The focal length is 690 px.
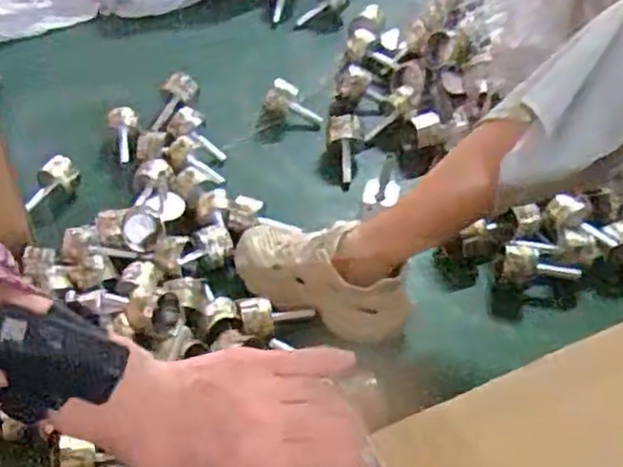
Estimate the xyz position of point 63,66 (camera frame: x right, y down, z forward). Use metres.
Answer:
(-0.518, -0.345, 1.428)

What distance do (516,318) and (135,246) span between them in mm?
547

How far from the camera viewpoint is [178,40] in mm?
1473

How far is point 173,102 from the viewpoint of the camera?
124.1cm

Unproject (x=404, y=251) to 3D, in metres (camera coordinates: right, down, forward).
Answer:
(0.110, 0.027, 0.905)

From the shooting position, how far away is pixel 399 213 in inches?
35.34

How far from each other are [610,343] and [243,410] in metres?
0.337

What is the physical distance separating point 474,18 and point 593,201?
1.317ft

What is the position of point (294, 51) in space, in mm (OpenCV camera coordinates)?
(-47, -361, 1499)

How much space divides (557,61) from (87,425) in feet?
2.126

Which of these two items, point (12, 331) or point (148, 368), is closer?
point (12, 331)

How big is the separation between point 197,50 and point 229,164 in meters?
0.407

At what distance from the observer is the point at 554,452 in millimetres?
508

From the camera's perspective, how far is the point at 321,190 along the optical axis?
1.161m

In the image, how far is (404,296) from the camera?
91.4cm

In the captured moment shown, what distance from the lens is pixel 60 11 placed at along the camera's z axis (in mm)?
1390

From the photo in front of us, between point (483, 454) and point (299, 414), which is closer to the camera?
point (299, 414)

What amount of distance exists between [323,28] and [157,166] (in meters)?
0.583

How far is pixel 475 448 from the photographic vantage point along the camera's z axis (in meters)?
0.494

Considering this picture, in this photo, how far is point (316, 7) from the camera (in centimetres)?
147.8

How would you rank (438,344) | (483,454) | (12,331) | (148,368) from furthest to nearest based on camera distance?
(438,344), (483,454), (148,368), (12,331)

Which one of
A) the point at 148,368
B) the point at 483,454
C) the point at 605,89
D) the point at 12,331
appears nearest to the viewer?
the point at 12,331
